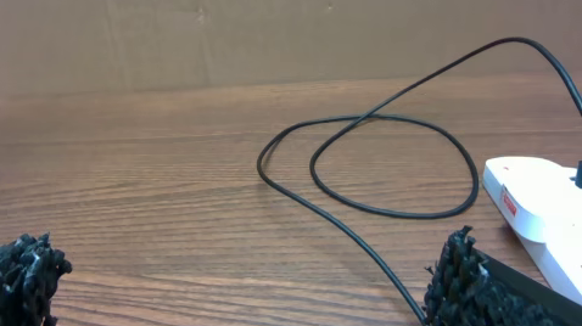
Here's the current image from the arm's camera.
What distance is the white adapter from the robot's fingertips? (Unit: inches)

10.9 in

